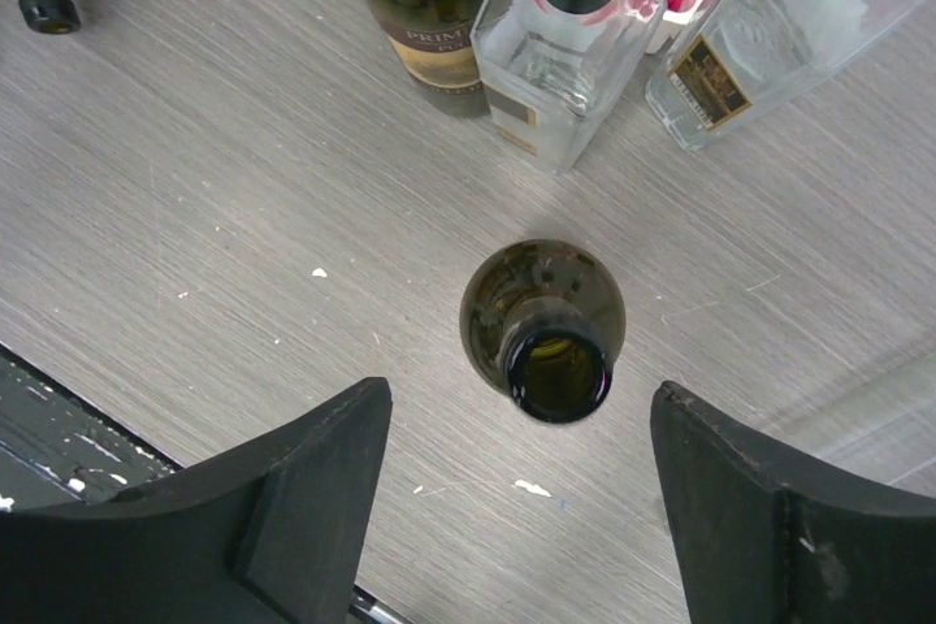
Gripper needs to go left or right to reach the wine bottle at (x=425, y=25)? Left.
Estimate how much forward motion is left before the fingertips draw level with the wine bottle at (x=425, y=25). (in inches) 6.8 inches.
